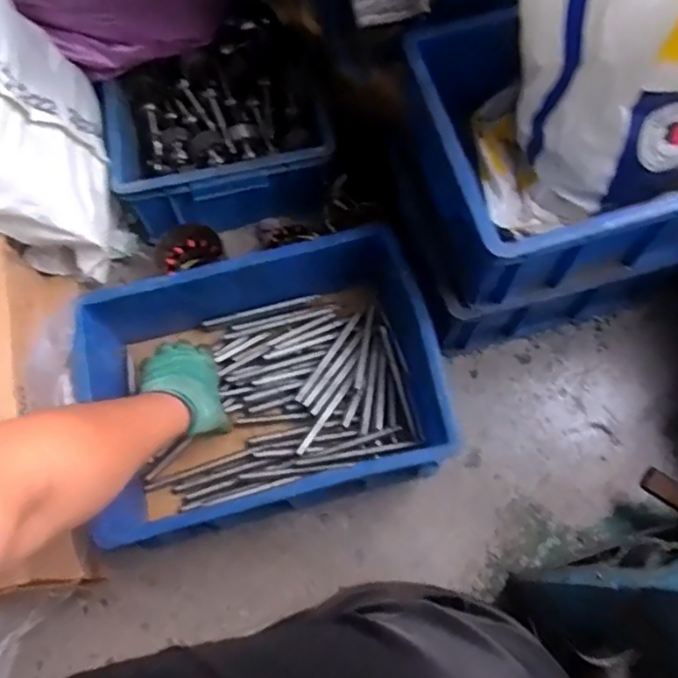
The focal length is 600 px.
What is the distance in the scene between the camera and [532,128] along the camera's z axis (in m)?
0.666

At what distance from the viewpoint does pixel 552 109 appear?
24.76 inches

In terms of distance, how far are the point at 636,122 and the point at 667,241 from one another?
16.2 centimetres

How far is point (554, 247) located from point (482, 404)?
11.18 inches

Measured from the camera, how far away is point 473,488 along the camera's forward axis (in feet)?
2.519

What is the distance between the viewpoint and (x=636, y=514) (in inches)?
28.91

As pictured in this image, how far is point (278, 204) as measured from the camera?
0.873 metres

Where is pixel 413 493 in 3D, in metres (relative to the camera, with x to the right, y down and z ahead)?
(0.094, 0.195, 0.761)

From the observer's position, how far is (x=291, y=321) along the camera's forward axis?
82.0 cm

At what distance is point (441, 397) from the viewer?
0.660 metres

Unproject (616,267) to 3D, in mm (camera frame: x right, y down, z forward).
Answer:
(320, -82, 698)

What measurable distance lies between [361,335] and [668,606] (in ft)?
1.567

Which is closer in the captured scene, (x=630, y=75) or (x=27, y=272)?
(x=630, y=75)

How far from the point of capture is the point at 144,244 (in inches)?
34.76

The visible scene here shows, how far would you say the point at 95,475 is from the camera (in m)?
0.477

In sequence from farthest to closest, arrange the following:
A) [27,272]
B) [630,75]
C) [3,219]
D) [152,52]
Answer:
[152,52], [27,272], [3,219], [630,75]

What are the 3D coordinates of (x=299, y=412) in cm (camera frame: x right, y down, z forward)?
(-5.2, 9.5, 78.5)

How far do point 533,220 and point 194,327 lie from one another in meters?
0.455

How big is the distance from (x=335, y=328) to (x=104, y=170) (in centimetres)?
36.3

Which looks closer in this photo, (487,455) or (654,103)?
(654,103)

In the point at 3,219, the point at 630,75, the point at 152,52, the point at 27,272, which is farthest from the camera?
the point at 152,52

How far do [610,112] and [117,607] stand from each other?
77.2cm
